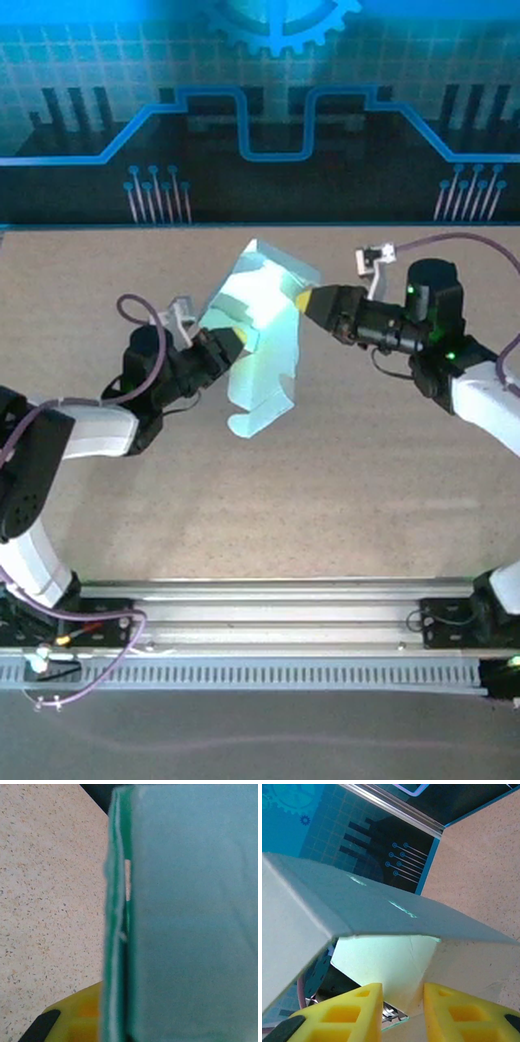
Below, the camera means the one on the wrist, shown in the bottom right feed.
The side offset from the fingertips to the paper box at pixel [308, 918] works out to 27 millimeters left.
